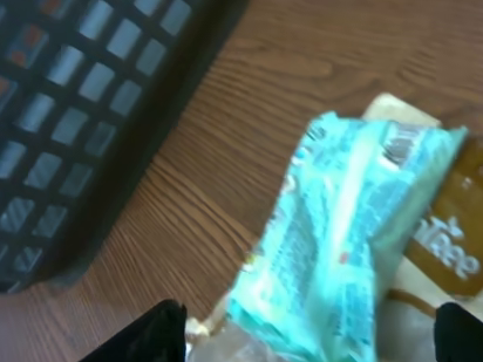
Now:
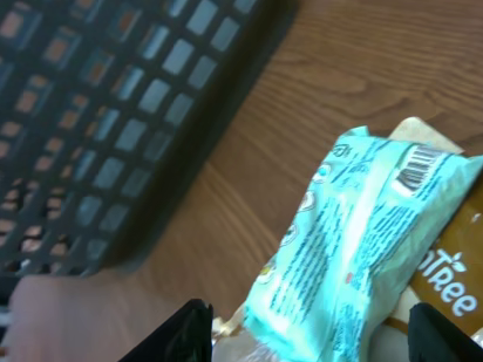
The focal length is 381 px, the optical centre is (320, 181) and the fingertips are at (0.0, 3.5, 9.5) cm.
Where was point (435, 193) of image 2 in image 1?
[423, 165]
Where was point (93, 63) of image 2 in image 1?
[22, 42]
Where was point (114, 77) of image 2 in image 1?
[49, 59]
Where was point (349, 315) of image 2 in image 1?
[353, 293]
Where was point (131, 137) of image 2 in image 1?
[71, 128]
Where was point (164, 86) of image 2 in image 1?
[108, 70]
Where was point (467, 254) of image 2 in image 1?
[461, 219]
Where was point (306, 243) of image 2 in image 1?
[294, 226]
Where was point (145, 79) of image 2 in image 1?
[86, 62]
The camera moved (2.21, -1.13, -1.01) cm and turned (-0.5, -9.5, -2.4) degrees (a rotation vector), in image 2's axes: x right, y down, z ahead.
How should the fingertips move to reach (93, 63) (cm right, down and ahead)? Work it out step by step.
Same point in image 1: (22, 42)
Lens distortion: small
With the camera's turn undone = (22, 42) rotated by (0.5, 9.5, 2.4) degrees = (117, 43)
Shift in x = 117 - 93 = 24 px
Pixels from centre = 117 - 320 = -203 px
Depth = (focal length · move right - pixels from centre · move ahead) / shift = (381 · 2.21 - (-203) · (-1.01)) / 24 = (842.01 - 205.03) / 24 = 636.98 / 24 = 26.5 cm
Right of the camera ≈ -16.0 cm
Down from the camera ≈ -8.2 cm
Offset = (right, down, depth) - fingertips = (-16.0, -8.2, 26.5) - (0.0, 3.5, 9.5) = (-16.0, -11.7, 17.0) cm
Would closing now pinch that exact spot? no
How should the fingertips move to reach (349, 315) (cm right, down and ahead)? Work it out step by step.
Same point in image 1: (353, 293)
Lens distortion: small
With the camera's turn undone = (353, 293) rotated by (0.5, 9.5, 2.4) degrees = (413, 295)
Shift in x = 413 - 349 = 64 px
Pixels from centre = 413 - 320 = 93 px
Depth = (focal length · move right - pixels from centre · move ahead) / shift = (381 · 2.21 - 93 · (-1.01)) / 64 = (842.01 - (-93.93)) / 64 = 935.94 / 64 = 14.6 cm
Right of the camera = (x - centre x) · depth / focal length = (349 - 320) · 14.6 / 381 = 1.1 cm
Down from the camera = (y - centre y) · depth / focal length = (315 - 181) · 14.6 / 381 = 5.1 cm
Offset = (right, down, depth) - fingertips = (1.1, 5.1, 14.6) - (0.0, 3.5, 9.5) = (1.1, 1.6, 5.1) cm
Would closing now pinch that exact spot? no
